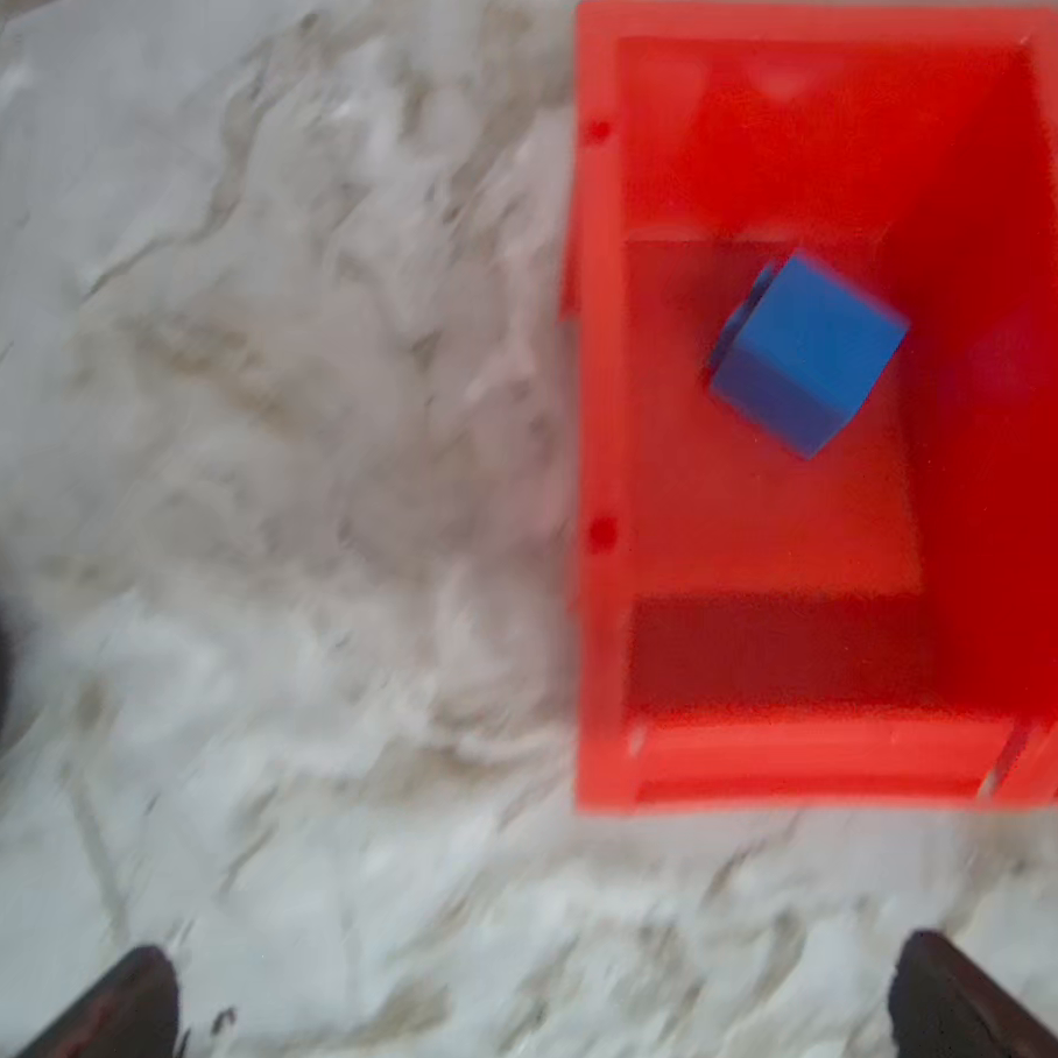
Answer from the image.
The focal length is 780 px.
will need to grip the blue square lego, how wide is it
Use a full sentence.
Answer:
In reality, the blue square lego is 41 millimeters wide.
